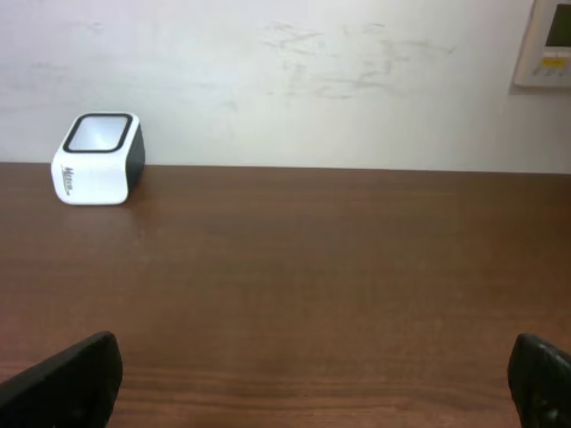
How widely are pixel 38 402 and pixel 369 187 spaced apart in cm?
52.0

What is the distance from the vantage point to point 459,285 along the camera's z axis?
1.206ft

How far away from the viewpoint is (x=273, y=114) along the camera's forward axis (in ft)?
1.902

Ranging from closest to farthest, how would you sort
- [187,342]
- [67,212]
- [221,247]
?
[187,342] → [221,247] → [67,212]

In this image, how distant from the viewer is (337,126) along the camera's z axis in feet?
1.910

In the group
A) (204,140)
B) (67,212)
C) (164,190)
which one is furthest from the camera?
(204,140)

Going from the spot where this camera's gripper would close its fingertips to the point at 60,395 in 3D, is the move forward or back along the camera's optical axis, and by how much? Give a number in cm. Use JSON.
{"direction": "back", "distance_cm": 1.8}

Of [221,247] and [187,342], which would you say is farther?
[221,247]

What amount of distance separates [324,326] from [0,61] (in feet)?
1.909

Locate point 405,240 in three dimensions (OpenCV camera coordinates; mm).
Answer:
(138, 31, 437)

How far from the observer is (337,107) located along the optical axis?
0.567 m

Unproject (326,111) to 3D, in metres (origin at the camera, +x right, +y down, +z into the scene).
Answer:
(0.062, -0.153, 0.571)

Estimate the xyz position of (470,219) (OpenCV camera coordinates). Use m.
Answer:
(0.237, 0.007, 0.479)

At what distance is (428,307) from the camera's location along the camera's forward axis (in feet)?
1.127

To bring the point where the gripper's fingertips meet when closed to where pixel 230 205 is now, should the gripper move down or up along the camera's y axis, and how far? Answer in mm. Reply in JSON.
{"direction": "up", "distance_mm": 46}

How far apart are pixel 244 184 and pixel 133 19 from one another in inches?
10.37

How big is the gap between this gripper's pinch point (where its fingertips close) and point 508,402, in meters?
0.245

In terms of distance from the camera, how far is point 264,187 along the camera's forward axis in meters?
0.558

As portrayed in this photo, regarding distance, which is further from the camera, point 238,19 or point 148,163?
point 148,163

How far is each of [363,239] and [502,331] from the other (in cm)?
17.1

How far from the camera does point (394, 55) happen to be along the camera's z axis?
525mm

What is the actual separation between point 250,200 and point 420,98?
28.9 cm

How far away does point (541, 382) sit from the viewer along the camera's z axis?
3.06 inches

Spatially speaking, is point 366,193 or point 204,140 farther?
point 204,140

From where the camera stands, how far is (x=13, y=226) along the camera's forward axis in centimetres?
46.5

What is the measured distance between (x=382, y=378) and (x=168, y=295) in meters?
0.201

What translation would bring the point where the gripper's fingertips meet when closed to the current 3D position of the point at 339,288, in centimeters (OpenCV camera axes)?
(4.6, 3.7, 27.3)
